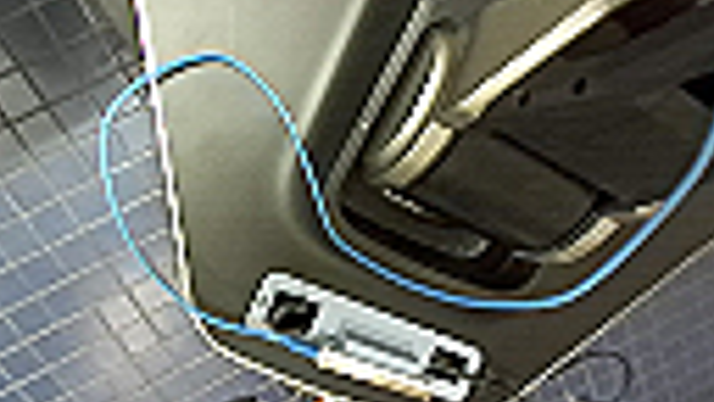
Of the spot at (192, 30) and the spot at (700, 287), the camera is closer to the spot at (192, 30).
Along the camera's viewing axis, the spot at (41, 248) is 658mm out.
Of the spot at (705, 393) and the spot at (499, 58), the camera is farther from the spot at (705, 393).
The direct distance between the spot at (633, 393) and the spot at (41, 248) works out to 1144mm.
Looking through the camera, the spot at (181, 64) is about 341mm away.
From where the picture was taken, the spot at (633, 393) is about 1066mm away.
